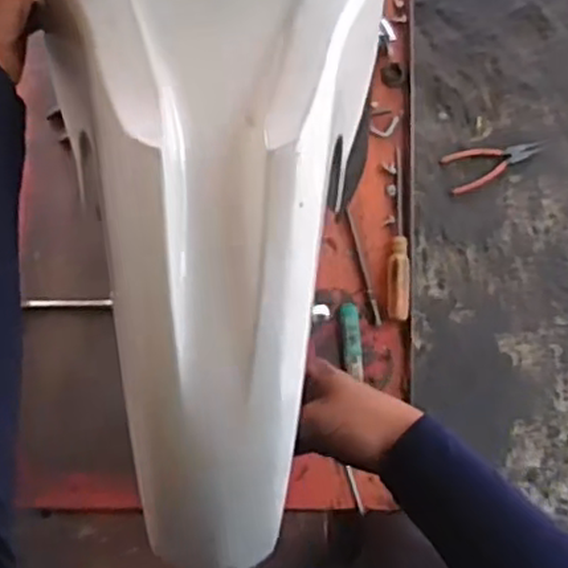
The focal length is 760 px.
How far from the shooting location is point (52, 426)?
1.085 meters

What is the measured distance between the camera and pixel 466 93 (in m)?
1.569

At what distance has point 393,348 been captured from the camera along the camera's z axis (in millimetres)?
1055

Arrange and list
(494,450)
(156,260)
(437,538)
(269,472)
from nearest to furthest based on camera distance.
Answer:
1. (156,260)
2. (269,472)
3. (437,538)
4. (494,450)

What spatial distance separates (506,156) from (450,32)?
27.8cm

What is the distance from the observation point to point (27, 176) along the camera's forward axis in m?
1.020

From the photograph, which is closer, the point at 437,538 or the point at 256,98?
the point at 256,98

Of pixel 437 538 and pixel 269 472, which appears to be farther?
pixel 437 538

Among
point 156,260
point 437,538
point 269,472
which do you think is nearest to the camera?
point 156,260

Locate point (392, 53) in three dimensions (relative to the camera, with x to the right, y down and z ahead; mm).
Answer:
(155, -328, 1105)

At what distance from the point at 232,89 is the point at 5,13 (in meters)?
0.122

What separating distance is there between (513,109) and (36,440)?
1107 mm

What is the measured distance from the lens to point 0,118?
42.1 centimetres

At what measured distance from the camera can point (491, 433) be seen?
1.478 metres

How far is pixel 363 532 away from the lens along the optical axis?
1035 millimetres

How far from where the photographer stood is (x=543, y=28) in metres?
1.621

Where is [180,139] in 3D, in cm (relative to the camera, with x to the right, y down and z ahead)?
(-5.4, -7.5, 40.3)

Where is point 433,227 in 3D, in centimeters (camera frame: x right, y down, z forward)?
(29.6, -11.2, 152.2)

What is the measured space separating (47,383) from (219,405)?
732 millimetres

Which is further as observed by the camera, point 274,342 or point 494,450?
point 494,450

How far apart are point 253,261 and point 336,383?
0.632ft

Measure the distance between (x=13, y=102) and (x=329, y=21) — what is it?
0.182 m

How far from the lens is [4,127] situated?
0.426 m
